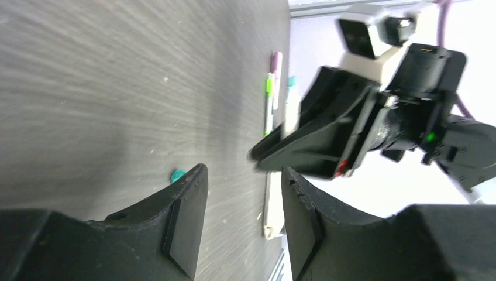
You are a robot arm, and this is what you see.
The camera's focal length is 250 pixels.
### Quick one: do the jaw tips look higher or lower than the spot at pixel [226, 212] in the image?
higher

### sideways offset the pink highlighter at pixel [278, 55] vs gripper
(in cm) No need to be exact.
right 6

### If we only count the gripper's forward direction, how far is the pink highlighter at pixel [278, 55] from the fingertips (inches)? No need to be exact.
15

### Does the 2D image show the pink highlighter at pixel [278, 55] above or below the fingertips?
above

